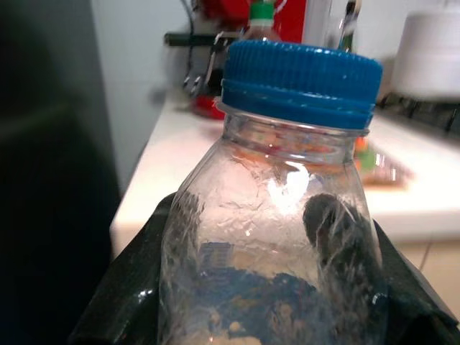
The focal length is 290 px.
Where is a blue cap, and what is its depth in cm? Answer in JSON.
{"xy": [300, 80], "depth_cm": 5.9}
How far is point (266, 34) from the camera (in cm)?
35.4
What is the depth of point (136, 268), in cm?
6.2
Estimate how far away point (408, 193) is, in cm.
30.8
